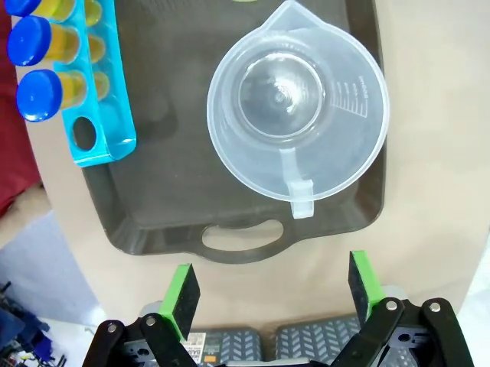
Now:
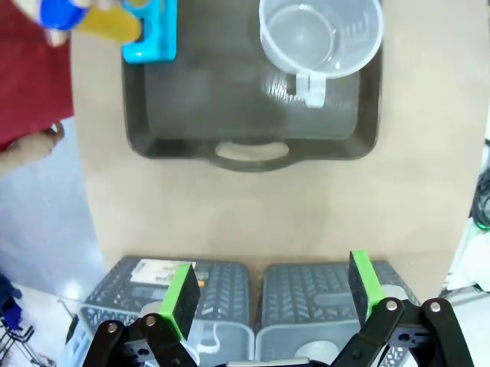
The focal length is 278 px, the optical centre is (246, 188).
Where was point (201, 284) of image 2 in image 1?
[212, 359]
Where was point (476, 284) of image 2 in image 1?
out of view
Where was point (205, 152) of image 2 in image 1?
[192, 245]
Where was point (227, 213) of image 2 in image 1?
[228, 289]
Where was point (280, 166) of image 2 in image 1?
[274, 253]
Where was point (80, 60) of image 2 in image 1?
[40, 152]
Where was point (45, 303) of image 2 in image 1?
[73, 333]
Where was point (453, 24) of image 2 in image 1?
[464, 37]
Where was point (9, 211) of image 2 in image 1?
[23, 251]
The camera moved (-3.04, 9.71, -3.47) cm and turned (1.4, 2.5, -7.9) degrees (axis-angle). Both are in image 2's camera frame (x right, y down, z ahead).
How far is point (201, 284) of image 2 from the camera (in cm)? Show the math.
Same point in image 1: (212, 359)
Lens distortion: too large to triangulate
Depth ≈ 33.5 cm
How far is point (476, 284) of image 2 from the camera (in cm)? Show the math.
Same point in image 1: out of view, so can't triangulate
Depth ≈ 54.4 cm
